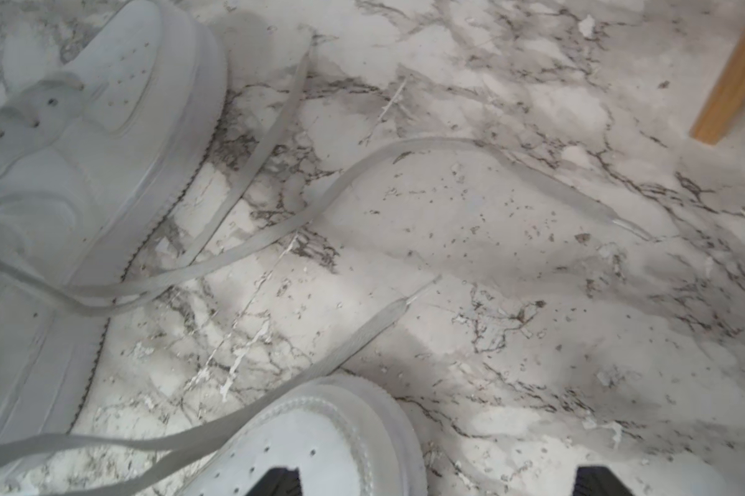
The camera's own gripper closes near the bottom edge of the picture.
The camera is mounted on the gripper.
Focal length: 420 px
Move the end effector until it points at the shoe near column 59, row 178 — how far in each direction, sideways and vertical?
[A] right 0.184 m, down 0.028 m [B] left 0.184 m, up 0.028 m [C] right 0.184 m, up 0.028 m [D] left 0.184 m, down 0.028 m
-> [B] left 0.184 m, up 0.028 m
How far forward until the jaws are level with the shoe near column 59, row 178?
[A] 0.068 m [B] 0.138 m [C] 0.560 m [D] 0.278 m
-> [B] 0.138 m
